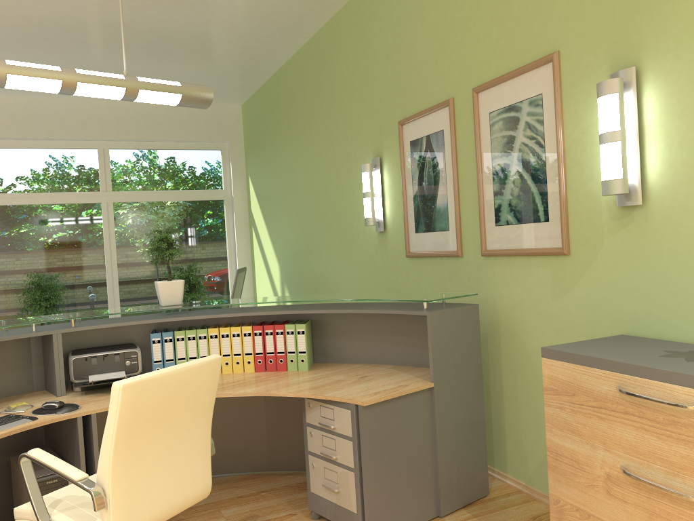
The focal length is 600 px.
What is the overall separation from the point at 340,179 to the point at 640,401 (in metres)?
3.76

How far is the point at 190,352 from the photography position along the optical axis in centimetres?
363

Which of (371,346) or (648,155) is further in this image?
(371,346)

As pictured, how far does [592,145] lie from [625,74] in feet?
1.16

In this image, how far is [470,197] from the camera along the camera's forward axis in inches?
145

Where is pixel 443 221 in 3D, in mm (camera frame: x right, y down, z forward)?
(636, -257, 3961)

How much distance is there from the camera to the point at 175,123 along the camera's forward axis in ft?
26.5

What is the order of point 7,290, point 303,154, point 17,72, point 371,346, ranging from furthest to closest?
1. point 7,290
2. point 303,154
3. point 371,346
4. point 17,72

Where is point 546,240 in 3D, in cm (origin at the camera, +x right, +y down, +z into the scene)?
(103, -10, 310)

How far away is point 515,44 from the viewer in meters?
3.22

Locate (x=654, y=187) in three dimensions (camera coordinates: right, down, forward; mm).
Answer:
(1279, -303, 2502)

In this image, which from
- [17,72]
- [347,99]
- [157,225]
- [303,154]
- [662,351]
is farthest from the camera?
[157,225]

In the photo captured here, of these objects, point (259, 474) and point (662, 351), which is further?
point (259, 474)

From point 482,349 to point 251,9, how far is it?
345cm

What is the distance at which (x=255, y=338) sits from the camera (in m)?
3.65

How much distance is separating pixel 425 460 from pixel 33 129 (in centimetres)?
661

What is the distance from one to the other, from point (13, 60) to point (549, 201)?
554 centimetres

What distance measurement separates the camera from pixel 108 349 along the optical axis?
352cm

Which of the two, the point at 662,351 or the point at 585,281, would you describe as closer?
the point at 662,351

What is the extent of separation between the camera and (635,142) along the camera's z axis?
254cm

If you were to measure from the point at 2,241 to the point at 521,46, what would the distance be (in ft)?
22.0

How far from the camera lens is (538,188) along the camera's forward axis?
3.13 metres

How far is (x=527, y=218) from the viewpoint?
322 cm
